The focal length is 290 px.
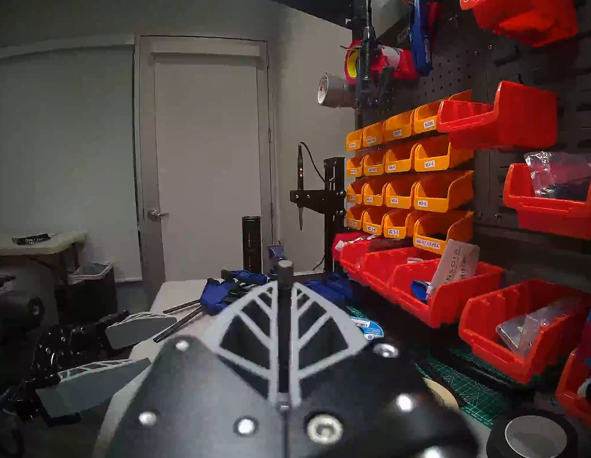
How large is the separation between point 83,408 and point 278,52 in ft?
8.07

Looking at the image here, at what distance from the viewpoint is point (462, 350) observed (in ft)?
1.60

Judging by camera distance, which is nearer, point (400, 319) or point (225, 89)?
point (400, 319)

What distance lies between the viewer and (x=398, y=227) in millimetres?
624

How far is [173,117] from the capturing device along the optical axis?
215.7 cm

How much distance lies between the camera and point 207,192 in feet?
7.61

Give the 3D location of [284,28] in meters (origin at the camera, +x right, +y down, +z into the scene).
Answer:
(-0.071, -1.475, 1.918)

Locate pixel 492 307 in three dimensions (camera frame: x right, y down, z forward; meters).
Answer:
(0.253, 0.102, 0.347)

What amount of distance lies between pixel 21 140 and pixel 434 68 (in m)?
2.83

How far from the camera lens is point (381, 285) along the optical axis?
523mm

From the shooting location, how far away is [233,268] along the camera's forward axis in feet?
8.10

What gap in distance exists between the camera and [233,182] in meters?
2.37

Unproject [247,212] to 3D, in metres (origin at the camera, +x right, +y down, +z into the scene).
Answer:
(-0.414, -0.140, 2.437)

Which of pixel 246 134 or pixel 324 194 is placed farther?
pixel 246 134

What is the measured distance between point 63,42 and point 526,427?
308.4 cm

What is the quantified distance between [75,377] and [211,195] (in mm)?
2267

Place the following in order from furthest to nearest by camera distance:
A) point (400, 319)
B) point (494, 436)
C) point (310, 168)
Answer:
point (310, 168), point (400, 319), point (494, 436)

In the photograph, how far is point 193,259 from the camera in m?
2.36

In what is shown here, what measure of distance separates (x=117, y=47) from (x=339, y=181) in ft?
7.71

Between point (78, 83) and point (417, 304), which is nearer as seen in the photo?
point (417, 304)

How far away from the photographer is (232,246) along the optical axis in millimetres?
2439

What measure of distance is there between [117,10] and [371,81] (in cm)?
250.8

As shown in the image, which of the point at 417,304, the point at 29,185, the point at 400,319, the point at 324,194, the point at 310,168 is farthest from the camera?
the point at 29,185
